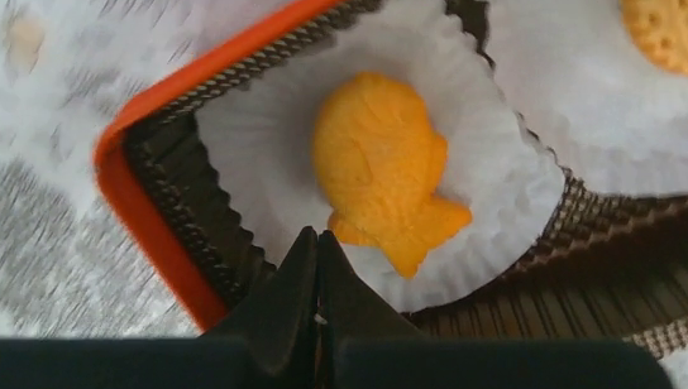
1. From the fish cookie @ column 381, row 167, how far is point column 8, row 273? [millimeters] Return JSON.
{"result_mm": 149}
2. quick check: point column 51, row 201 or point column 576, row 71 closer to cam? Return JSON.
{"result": "point column 576, row 71"}
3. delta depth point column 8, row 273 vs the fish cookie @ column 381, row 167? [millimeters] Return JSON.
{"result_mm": 57}
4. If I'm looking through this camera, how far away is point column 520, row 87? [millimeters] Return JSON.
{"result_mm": 141}
